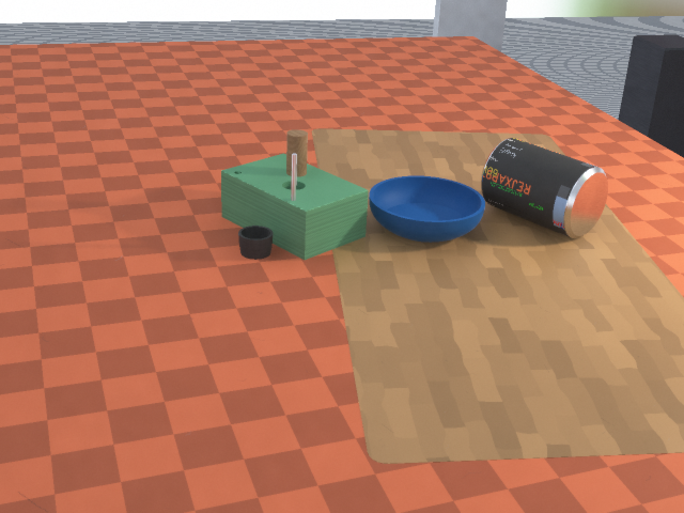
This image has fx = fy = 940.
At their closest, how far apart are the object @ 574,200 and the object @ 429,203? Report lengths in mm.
15

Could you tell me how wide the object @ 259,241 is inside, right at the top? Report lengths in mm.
26

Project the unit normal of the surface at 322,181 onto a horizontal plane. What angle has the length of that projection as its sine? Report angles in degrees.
0

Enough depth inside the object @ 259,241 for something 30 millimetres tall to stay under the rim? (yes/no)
No

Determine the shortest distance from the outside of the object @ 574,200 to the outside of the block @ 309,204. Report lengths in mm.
135

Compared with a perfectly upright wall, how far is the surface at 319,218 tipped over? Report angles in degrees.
0

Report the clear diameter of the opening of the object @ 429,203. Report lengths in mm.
106

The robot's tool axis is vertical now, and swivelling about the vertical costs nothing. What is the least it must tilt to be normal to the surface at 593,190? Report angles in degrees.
90

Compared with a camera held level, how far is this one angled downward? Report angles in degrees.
27

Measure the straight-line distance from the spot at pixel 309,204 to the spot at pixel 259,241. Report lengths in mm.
55

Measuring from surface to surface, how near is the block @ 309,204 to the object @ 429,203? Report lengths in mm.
8

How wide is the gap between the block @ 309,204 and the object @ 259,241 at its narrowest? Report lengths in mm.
9

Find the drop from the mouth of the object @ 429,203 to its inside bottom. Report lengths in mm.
24

